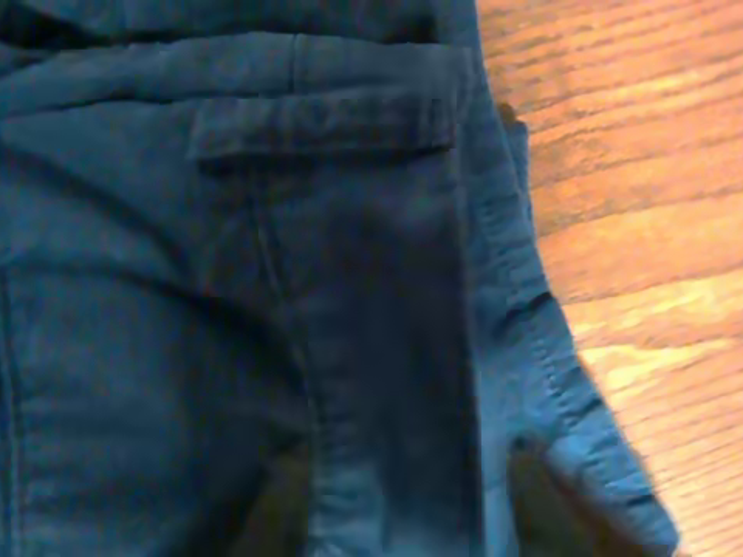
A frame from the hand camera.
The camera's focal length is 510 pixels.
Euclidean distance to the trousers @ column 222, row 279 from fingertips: 8.6 centimeters.
